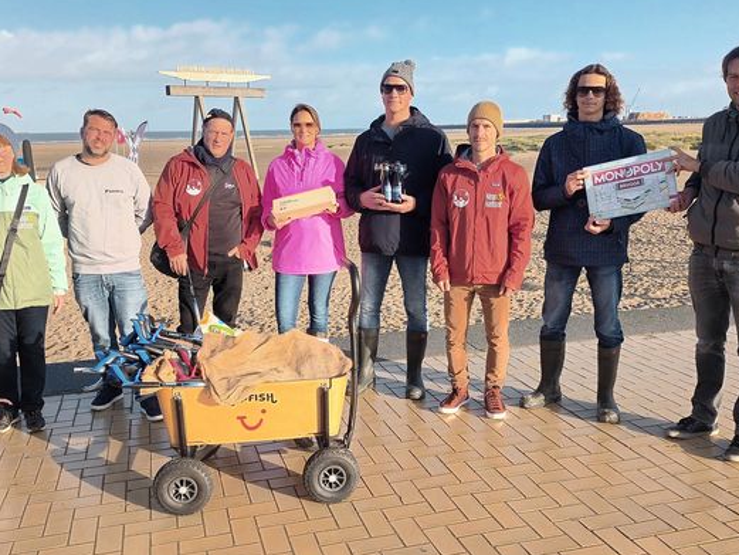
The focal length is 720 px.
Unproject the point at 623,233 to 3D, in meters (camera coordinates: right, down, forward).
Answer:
(1.57, -0.27, 4.49)

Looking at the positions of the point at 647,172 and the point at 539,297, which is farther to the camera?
the point at 539,297

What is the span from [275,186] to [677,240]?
10686 mm

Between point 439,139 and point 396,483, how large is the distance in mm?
2289

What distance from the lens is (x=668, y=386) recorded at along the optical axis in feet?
17.5

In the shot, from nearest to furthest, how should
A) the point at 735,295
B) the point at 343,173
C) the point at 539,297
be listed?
the point at 735,295
the point at 343,173
the point at 539,297

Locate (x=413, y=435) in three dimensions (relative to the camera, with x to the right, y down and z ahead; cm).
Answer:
(28, 100, 451)

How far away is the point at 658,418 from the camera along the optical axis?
4763 mm

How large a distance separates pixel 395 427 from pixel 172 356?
5.66 feet

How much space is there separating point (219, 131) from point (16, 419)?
2363 millimetres

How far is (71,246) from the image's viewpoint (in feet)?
15.7

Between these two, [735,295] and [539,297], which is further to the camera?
[539,297]

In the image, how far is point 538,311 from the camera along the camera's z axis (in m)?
8.59

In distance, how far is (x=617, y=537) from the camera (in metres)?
3.31

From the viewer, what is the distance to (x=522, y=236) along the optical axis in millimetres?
4508

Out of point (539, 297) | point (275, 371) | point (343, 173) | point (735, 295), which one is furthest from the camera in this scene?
point (539, 297)

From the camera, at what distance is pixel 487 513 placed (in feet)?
11.6

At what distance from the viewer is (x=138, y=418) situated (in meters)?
4.84

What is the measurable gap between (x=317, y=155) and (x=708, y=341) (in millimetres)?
2766

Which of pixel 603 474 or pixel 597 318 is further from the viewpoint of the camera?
pixel 597 318

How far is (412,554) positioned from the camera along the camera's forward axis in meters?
3.17

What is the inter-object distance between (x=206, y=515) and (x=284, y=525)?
419 millimetres

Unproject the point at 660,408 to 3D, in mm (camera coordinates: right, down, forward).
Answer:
(1992, 896, 4930)
